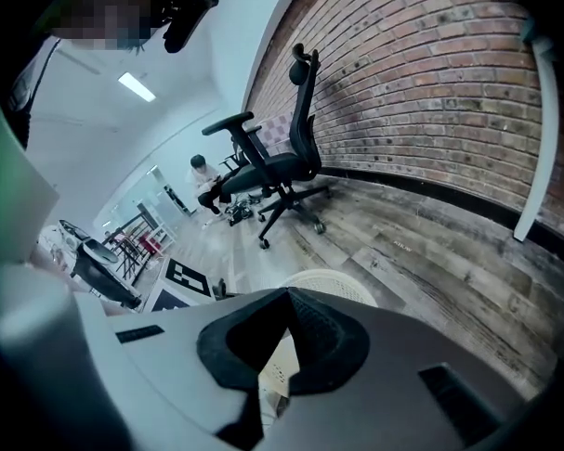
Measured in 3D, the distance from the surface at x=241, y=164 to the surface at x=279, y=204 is 211 cm.
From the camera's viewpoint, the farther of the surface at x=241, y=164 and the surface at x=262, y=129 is the surface at x=241, y=164.
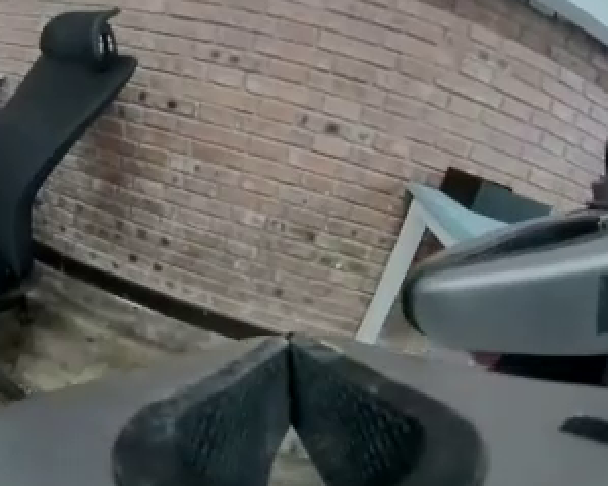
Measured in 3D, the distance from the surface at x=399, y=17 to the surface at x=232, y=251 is 90 cm.
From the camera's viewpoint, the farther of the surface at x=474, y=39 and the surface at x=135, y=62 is the surface at x=474, y=39.
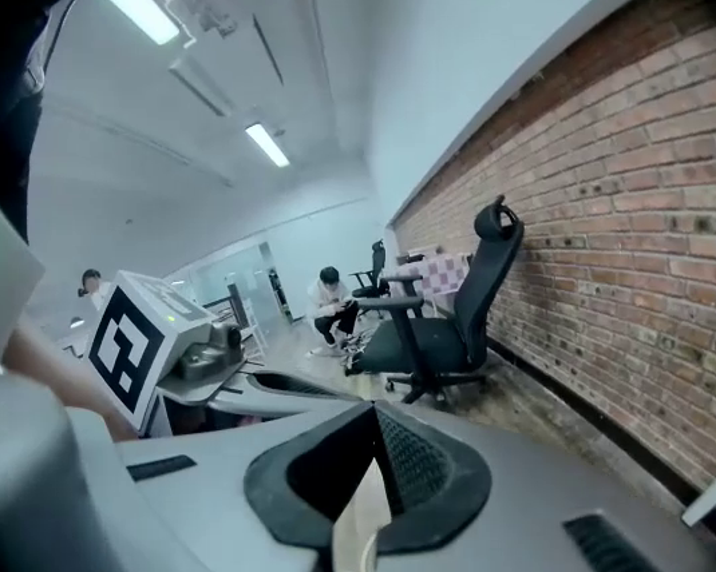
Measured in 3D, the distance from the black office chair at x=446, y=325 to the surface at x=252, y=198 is 441 cm.
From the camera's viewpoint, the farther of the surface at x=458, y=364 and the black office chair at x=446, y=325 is the black office chair at x=446, y=325.
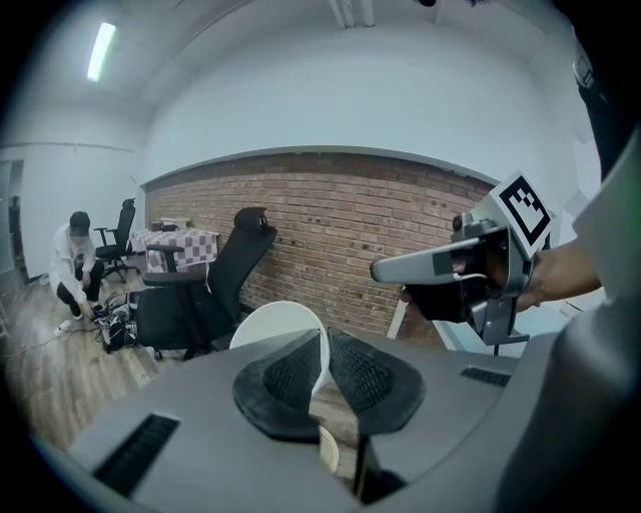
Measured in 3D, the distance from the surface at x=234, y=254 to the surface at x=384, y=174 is 107 cm.
